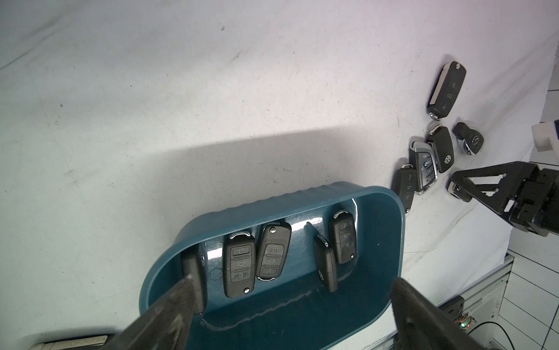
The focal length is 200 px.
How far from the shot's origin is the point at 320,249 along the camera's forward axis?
0.754 ft

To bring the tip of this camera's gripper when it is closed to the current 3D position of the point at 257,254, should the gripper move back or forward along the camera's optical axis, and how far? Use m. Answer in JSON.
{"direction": "forward", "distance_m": 0.114}

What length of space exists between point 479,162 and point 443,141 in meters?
0.148

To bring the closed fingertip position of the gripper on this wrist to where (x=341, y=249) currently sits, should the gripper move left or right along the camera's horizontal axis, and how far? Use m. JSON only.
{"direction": "right", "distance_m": 0.069}

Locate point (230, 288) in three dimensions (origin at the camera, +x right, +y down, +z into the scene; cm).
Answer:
(-5.7, 10.9, 20.2)

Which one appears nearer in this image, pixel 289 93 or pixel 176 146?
pixel 176 146

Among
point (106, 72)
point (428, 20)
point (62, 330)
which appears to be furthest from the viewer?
point (428, 20)

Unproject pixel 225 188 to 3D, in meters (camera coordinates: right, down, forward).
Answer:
(-0.061, 0.013, 0.198)

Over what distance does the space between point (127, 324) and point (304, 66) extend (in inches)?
11.71

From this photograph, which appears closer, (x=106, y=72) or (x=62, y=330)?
(x=106, y=72)

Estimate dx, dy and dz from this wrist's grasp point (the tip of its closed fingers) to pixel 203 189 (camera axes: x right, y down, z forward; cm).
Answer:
(-8.1, -3.7, 9.5)

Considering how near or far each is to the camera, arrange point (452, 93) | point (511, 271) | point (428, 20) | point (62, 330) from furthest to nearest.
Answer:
point (511, 271) → point (452, 93) → point (428, 20) → point (62, 330)

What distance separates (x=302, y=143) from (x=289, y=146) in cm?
1.6

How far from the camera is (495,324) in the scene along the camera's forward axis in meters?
0.575

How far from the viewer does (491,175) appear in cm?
27.2

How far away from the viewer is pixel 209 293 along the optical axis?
0.214 m

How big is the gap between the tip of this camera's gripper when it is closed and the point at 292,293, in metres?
0.180

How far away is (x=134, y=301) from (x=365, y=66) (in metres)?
0.332

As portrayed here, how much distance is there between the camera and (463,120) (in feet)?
1.004

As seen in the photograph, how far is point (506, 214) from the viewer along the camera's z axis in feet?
0.867

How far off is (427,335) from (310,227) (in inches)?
6.95

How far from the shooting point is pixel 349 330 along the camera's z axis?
220 mm

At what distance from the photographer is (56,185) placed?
0.494 feet

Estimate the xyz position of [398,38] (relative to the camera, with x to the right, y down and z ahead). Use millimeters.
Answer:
(130, -148, 227)

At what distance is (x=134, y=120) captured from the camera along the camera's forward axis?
0.158m

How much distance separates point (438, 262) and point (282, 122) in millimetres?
411

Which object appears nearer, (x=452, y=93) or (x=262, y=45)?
(x=262, y=45)
